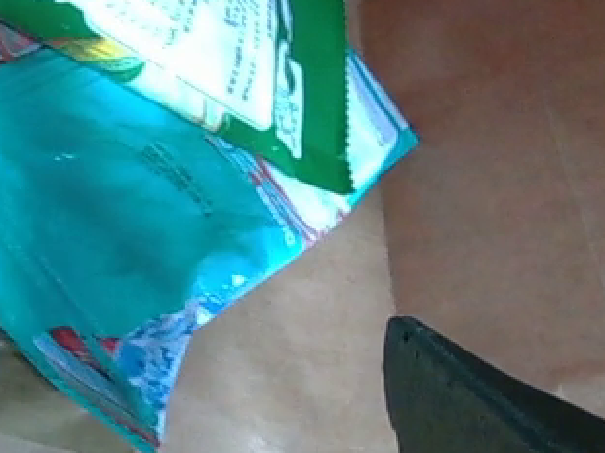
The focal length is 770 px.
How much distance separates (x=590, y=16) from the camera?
0.956ft

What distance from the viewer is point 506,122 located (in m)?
0.302

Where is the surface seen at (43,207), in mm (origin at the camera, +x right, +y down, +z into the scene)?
(-57, -4, 163)

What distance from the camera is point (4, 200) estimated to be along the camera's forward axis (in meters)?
0.159

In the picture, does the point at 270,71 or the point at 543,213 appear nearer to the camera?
the point at 270,71

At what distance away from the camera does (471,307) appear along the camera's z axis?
303 mm

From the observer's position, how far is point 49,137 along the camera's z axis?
162 millimetres

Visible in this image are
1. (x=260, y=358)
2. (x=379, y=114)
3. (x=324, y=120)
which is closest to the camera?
(x=324, y=120)

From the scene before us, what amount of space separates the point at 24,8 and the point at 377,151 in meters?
0.137

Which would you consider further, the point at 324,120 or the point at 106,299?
the point at 324,120

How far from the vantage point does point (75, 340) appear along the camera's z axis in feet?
0.537

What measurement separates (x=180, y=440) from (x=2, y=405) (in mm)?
83

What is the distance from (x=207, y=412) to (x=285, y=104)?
0.378ft

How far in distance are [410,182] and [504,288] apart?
2.21 inches

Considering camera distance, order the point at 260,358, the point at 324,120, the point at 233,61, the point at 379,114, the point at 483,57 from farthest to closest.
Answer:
the point at 483,57 → the point at 260,358 → the point at 379,114 → the point at 324,120 → the point at 233,61

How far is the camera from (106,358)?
0.164m

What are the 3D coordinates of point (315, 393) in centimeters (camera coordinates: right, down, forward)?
(0.4, 6.8, 31.6)

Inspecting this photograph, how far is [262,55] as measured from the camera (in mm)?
190

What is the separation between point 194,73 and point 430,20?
0.577ft

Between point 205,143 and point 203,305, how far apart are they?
0.040m

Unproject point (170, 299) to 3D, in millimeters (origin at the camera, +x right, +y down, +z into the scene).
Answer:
(-30, 16, 169)

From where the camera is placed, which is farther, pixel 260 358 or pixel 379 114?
pixel 260 358

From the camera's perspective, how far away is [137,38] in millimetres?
159
